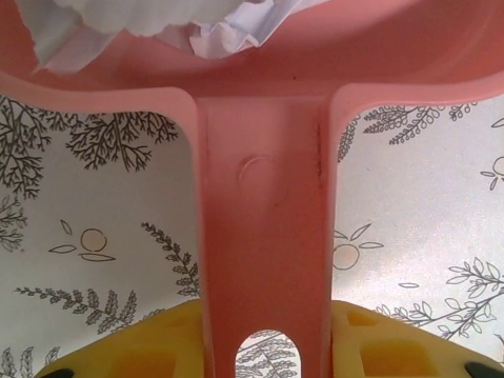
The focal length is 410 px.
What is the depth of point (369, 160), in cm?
11.6
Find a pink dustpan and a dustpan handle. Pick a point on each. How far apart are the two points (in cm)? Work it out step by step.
Pink dustpan: at (468, 4), depth ≈ 10.2 cm
Dustpan handle: at (264, 155), depth ≈ 7.4 cm
Difference across the image ≈ 6.5 cm
Depth difference = 10.2 − 7.4 = 2.8 cm
Straight-line distance = √(difference across the image² + depth difference²) = √(6.5² + 2.8²) = 7.1 cm
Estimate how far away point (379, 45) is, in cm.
10.4
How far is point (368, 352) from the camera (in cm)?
7.0
